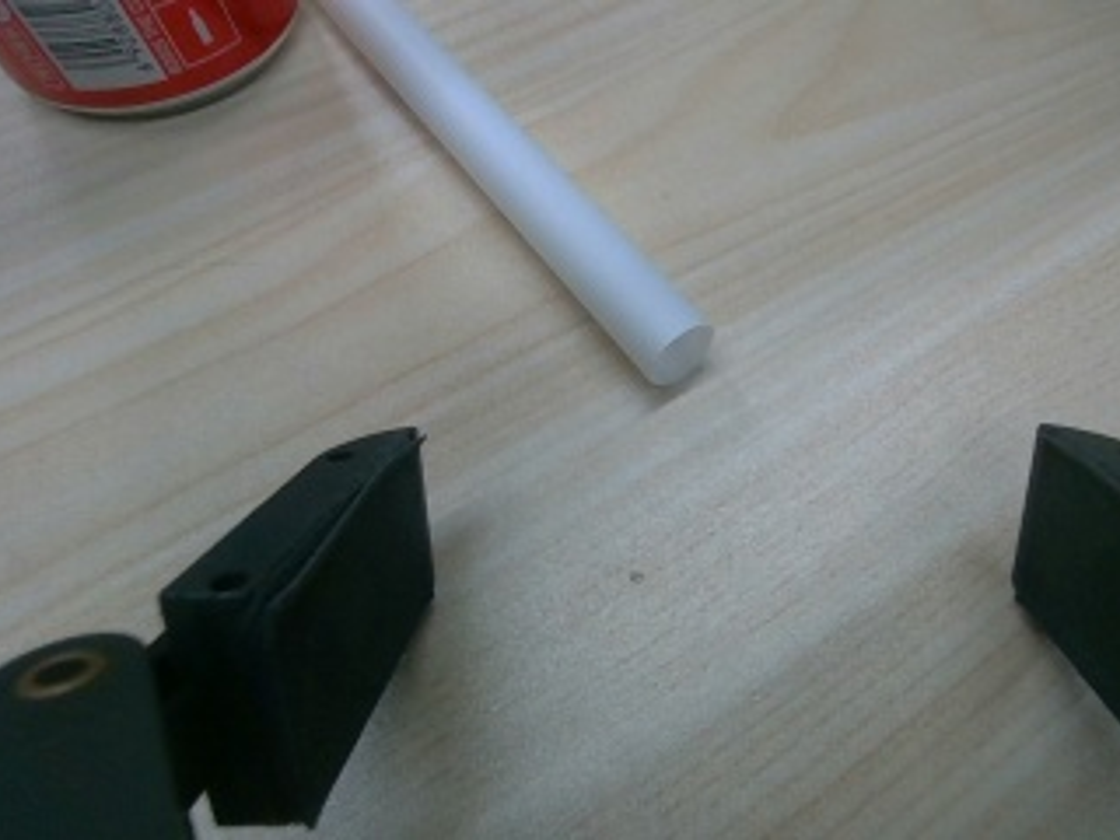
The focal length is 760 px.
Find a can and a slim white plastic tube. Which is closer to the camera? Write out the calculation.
Can: pixel (110, 57), depth ~ 13.1 cm
Slim white plastic tube: pixel (656, 323), depth ~ 10.9 cm
Depths: 10.9 < 13.1
Closer to the camera: slim white plastic tube
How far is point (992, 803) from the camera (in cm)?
8.9
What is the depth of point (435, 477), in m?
0.109
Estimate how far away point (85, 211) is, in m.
0.133
